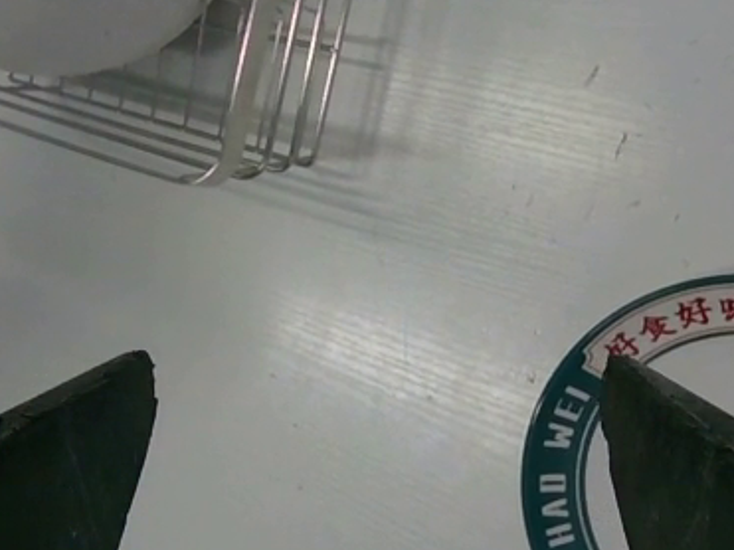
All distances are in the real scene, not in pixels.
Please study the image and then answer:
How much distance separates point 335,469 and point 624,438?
0.337 meters

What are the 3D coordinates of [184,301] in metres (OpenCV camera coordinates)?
(-0.118, 0.017, 0.510)

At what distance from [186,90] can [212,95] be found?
2.3 centimetres

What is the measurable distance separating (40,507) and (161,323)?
426 millimetres

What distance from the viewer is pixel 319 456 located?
1.494 ft

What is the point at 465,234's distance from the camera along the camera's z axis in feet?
1.320

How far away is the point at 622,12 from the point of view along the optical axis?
357 millimetres

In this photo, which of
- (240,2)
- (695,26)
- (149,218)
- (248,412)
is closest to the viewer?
(695,26)

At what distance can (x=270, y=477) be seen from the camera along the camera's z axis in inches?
18.74

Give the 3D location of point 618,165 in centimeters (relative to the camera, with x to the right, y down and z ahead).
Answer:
(11.8, -5.2, 36.0)

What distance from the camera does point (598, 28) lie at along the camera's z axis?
0.362 m

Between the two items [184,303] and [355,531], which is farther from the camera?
[184,303]

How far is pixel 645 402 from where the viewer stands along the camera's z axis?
0.119 m

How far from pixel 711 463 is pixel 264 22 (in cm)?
29.9

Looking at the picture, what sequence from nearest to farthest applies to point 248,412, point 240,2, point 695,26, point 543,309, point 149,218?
point 695,26 → point 543,309 → point 240,2 → point 248,412 → point 149,218

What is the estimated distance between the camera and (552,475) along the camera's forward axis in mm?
365

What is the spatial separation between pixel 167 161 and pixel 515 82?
0.800 ft

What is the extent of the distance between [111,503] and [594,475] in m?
0.283

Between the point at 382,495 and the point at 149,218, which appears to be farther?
the point at 149,218

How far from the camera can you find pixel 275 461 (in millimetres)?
473

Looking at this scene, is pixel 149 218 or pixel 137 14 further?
pixel 149 218

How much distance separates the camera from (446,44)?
0.405 metres

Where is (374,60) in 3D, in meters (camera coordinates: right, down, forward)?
(0.005, -0.118, 0.429)
